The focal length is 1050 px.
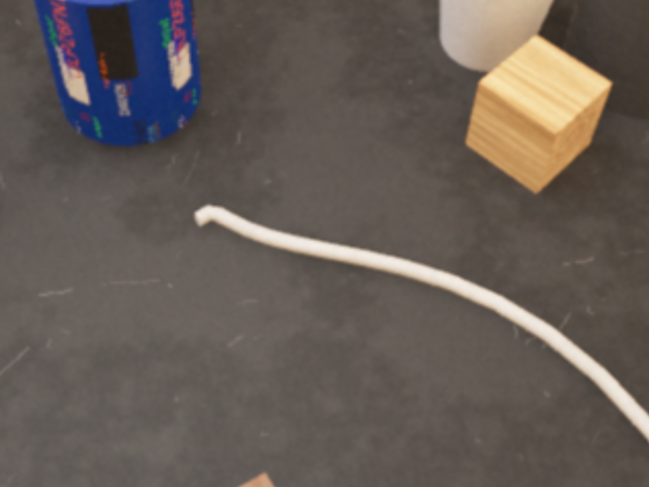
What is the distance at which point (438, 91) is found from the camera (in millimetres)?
560

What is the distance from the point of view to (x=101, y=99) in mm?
496

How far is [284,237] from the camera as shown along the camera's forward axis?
0.495 m

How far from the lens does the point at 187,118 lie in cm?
53.3

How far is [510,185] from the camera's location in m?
0.525
